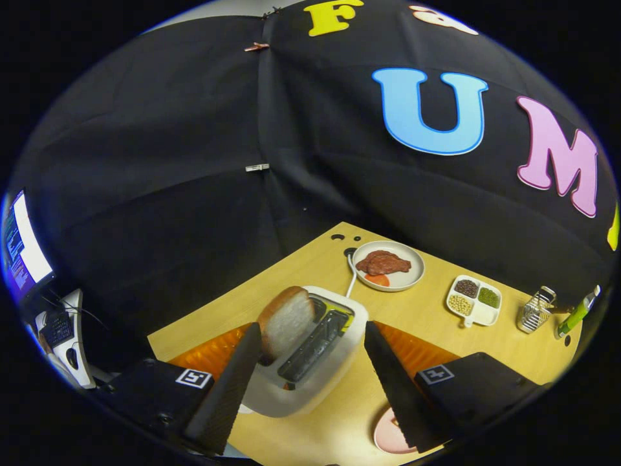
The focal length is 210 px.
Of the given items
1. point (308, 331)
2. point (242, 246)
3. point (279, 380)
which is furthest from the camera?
point (242, 246)

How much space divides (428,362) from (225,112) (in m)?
0.885

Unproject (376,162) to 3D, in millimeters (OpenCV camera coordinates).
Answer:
(215, -266, 639)

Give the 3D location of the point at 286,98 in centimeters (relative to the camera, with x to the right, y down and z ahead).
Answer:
(-9.8, -62.3, 69.0)

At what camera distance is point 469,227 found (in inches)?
20.11

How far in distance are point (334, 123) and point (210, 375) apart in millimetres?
797

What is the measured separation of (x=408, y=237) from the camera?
68.7cm

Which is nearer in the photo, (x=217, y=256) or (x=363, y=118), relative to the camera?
(x=363, y=118)

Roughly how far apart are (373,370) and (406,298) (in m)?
0.229

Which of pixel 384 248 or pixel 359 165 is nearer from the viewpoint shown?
pixel 384 248

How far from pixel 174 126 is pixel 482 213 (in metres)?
1.011

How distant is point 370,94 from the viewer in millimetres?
512

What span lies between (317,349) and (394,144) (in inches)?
25.16

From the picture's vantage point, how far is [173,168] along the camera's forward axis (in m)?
0.579

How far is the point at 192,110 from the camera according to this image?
1.729 feet

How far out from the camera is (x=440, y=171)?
50.7cm

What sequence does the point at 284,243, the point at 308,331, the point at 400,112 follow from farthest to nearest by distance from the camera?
the point at 284,243 > the point at 400,112 > the point at 308,331

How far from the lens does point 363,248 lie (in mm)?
629

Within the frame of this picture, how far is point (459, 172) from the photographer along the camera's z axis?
465 millimetres

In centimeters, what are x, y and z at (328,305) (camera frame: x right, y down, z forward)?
(2.4, 11.0, 26.8)

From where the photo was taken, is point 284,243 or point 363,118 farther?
point 284,243

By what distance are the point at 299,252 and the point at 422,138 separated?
0.557 m

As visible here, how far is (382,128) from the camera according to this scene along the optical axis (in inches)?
21.97
